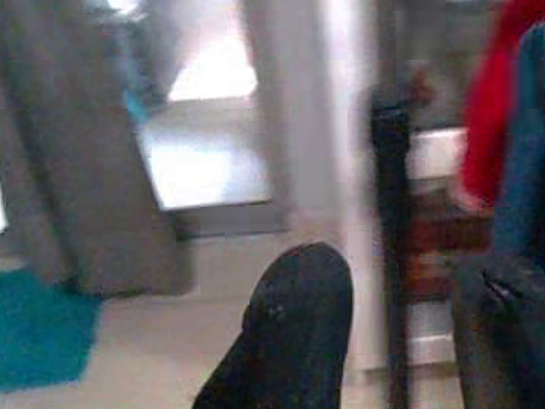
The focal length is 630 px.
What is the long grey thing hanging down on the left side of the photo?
It is a curtain.
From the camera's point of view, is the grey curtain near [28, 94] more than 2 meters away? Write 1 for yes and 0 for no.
0
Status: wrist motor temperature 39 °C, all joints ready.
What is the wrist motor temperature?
The wrist motor temperature is 39 °C.
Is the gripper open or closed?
The gripper is open.
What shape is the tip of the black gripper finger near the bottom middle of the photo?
Rounded
